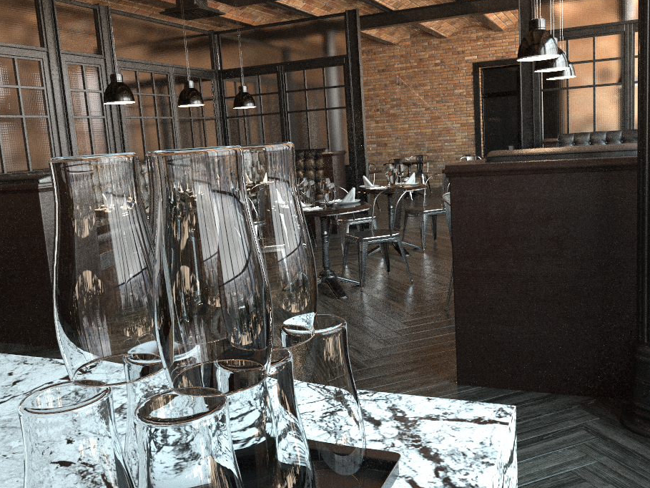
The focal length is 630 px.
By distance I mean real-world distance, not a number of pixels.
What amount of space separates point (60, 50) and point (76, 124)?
82cm

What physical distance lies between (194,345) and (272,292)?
0.41ft

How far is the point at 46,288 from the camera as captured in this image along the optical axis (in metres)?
4.46

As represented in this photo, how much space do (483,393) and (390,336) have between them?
1084mm

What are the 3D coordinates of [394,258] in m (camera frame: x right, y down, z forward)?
(0.75, 0.16, 6.87)

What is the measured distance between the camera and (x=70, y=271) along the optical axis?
566 mm

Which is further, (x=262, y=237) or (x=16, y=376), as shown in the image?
(x=16, y=376)

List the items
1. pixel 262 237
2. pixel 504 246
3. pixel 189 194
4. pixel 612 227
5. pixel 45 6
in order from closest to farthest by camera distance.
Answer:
1. pixel 189 194
2. pixel 262 237
3. pixel 612 227
4. pixel 504 246
5. pixel 45 6

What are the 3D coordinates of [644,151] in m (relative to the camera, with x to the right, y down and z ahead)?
(1.29, -0.37, 2.52)

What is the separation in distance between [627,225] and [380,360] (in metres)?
1.60

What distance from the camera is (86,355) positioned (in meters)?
0.57

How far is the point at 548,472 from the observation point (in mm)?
2431

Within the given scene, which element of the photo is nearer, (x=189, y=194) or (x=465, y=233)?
(x=189, y=194)

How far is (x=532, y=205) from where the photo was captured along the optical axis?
3.02m

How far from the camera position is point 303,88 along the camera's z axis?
30.6 feet

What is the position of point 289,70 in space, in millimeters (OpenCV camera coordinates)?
(-528, -2563, 9360)

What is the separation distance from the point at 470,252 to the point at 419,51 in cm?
1279

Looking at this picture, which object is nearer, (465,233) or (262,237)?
(262,237)

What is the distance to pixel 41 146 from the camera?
689 cm

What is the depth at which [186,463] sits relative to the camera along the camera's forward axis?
1.65ft

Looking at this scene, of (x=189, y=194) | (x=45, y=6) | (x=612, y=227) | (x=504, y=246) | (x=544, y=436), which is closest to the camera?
(x=189, y=194)

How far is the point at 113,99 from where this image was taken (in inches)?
227

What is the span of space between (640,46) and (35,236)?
3.85 m
